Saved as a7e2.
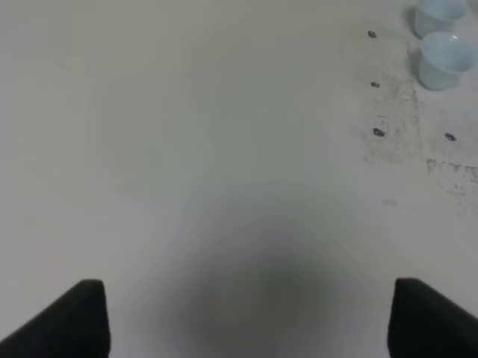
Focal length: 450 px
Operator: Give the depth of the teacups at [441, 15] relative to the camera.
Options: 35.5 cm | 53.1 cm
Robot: 53.1 cm
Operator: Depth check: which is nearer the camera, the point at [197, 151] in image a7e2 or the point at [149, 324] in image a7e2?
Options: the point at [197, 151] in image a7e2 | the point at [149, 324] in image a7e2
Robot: the point at [149, 324] in image a7e2
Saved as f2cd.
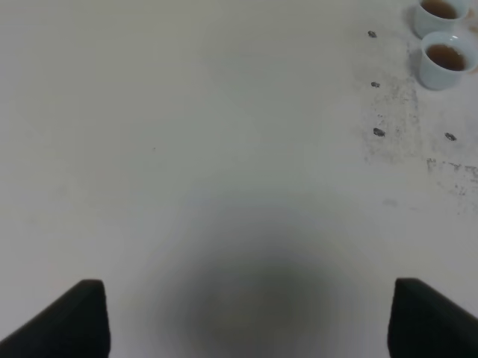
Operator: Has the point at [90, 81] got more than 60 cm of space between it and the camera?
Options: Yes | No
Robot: No
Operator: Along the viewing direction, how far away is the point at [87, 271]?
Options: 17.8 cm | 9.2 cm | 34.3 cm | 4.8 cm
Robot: 34.3 cm
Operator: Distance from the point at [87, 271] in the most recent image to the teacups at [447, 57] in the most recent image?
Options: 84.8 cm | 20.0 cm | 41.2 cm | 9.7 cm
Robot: 41.2 cm
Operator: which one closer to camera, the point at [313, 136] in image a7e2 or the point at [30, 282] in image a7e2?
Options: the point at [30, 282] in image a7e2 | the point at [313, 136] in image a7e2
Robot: the point at [30, 282] in image a7e2
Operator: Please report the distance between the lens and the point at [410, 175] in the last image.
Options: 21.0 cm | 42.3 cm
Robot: 42.3 cm
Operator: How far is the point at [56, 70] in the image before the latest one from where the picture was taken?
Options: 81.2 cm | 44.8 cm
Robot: 44.8 cm
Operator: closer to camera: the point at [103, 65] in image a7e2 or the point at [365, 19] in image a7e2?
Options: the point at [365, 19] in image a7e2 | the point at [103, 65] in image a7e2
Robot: the point at [103, 65] in image a7e2
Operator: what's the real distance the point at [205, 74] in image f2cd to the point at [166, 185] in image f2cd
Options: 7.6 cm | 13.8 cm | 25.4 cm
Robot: 13.8 cm
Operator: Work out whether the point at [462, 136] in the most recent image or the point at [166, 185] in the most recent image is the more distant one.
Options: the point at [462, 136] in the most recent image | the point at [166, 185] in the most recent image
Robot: the point at [462, 136] in the most recent image
